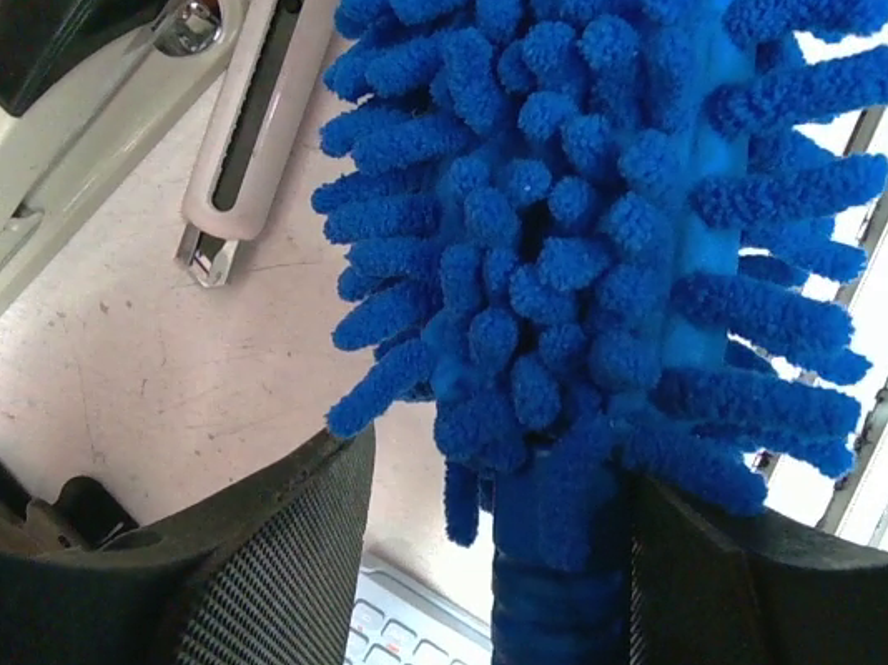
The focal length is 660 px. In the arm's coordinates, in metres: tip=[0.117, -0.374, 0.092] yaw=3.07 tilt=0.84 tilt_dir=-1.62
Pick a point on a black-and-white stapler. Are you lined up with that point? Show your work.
Black-and-white stapler: pixel (92, 44)
Where the gripper would land if it went straight down: (481, 421)
Error right in the image: about -0.110 m
Error up in the image: about 0.100 m
Image right, in the arm's axes = (cos(yaw), sin(yaw)) = (cos(3.07), sin(3.07)) = (-0.997, 0.072)
Image up, in the arm's axes = (-sin(yaw), cos(yaw)) = (-0.072, -0.997)
Move = error right * image right + error up * image up = -0.110 * (-0.997, 0.072) + 0.100 * (-0.072, -0.997) = (0.102, -0.108) m
New position = tip + move = (0.117, -0.374) + (0.102, -0.108) = (0.219, -0.482) m
Length of the move = sqrt(0.102^2 + (-0.108)^2) = 0.149 m
Lined up (within 0.02 m)? 0.149 >= 0.02, so no
